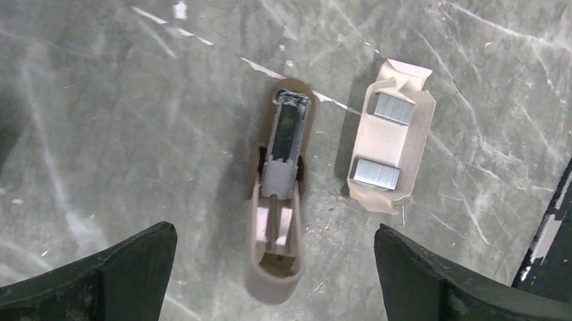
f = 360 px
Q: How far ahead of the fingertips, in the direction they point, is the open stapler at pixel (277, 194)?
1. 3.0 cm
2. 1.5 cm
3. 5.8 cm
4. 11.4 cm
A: 1
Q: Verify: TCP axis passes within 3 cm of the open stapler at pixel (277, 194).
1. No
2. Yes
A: 2
